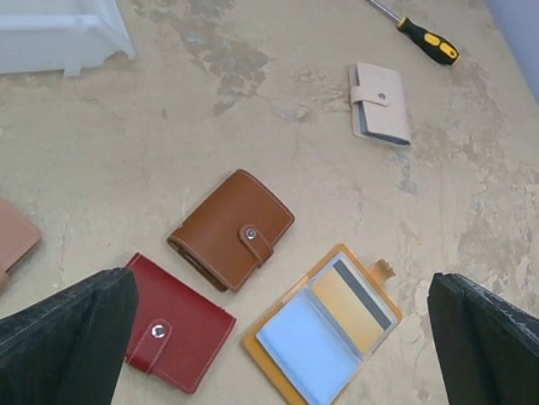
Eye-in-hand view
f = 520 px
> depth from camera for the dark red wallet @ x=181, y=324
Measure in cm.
43.0 cm.
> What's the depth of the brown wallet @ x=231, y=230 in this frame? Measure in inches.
19.1 in.
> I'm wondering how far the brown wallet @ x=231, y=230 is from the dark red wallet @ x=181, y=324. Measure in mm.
98 mm.
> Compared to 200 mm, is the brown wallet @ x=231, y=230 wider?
No.
